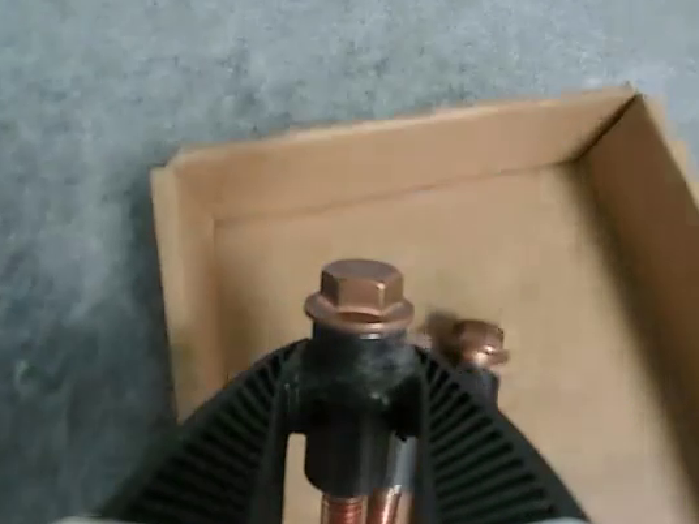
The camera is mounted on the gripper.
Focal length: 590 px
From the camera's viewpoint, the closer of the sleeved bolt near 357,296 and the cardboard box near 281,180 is the sleeved bolt.
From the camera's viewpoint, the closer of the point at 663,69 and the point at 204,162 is the point at 204,162.
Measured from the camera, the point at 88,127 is 0.219 m away.
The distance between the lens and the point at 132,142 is 0.217 m.
